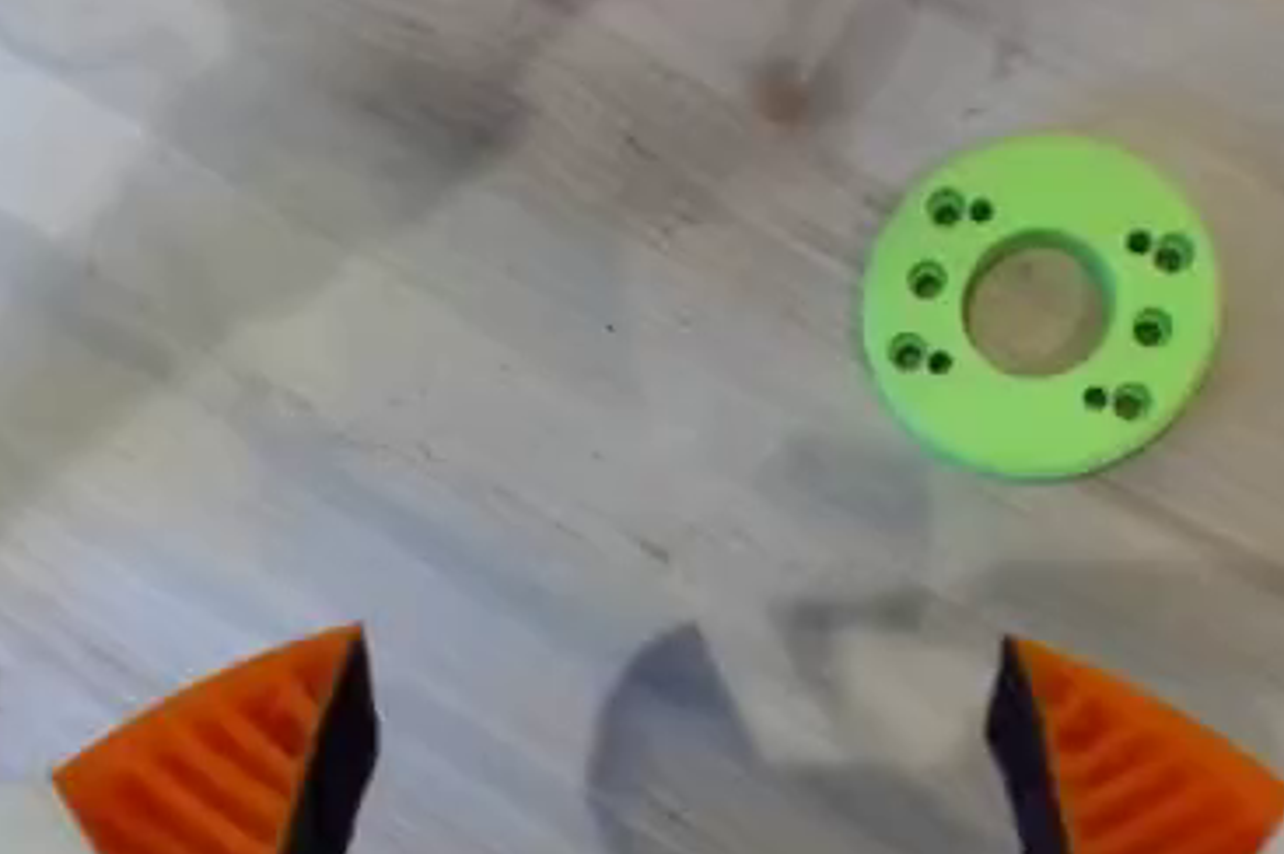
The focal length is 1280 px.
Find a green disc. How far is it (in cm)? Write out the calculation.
Location: (1040, 306)
Endpoints: (862, 308), (1219, 308)
Span in the image = 1219 - 862 = 357 px
Real span ≈ 8.9 cm
Depth = focal length · real span / span in the image = 1280 · 8.9 / 357 = 31.9 cm
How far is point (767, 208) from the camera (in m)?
0.36
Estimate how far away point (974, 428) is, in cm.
33.4
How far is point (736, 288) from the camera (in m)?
0.36
